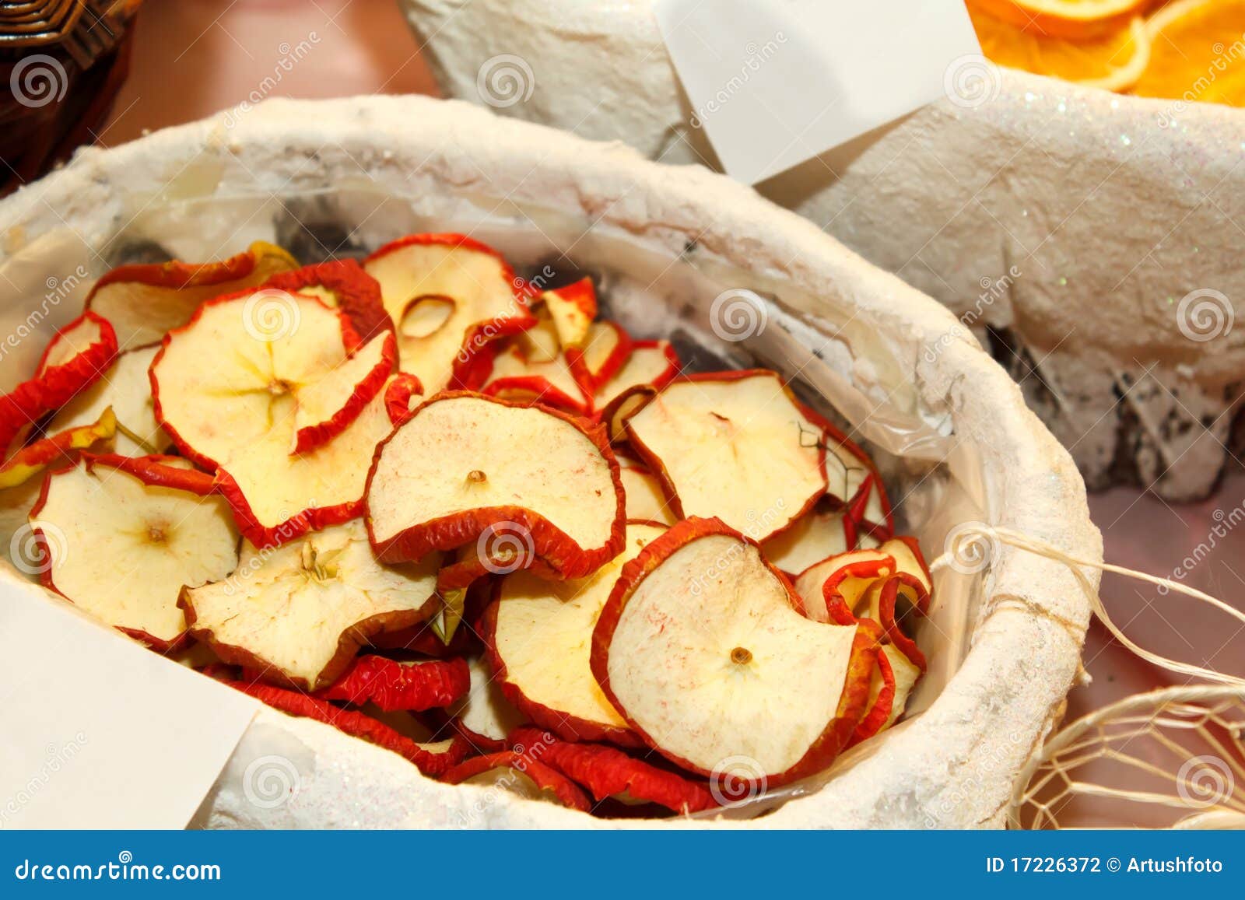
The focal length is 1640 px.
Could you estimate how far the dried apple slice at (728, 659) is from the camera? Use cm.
36.0
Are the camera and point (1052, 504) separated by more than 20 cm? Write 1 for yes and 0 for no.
1
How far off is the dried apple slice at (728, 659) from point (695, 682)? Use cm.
1.0
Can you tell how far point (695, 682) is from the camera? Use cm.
35.5
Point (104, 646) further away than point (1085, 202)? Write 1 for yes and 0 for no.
0
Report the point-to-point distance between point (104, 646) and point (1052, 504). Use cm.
21.3
